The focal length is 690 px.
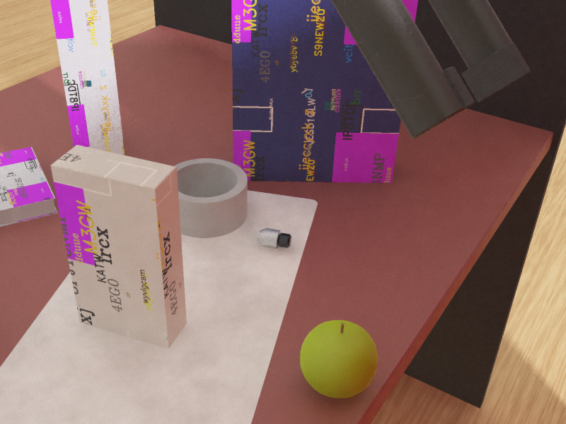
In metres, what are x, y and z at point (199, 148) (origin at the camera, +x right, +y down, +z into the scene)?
(-0.115, -0.088, 0.952)

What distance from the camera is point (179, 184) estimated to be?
32.33 inches

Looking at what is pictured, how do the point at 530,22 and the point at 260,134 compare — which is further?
the point at 530,22

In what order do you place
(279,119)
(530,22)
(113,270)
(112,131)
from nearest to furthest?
(113,270) < (112,131) < (279,119) < (530,22)

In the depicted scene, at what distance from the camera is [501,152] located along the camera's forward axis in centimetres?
97.1

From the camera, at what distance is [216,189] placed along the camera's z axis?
33.32 inches

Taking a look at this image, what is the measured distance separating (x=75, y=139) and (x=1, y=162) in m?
0.149

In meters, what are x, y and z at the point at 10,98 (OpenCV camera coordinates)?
(-0.421, -0.176, 1.062)

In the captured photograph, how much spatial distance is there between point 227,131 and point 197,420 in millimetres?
515

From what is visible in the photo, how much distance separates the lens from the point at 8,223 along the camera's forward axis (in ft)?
2.596

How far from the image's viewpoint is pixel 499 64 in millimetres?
287

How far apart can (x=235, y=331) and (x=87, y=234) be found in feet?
0.559

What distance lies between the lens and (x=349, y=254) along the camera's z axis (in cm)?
76.7

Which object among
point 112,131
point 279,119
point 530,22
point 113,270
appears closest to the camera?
point 113,270

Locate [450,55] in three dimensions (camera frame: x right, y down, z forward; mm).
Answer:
(258, -242, 1058)

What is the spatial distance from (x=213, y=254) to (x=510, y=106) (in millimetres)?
553

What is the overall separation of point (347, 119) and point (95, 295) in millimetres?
377

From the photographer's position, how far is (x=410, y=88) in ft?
0.756

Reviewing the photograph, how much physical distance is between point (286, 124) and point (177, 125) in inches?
9.08

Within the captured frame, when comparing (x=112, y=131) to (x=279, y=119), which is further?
(x=279, y=119)

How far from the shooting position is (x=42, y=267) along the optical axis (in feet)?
2.396

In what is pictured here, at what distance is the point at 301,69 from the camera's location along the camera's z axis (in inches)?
31.50
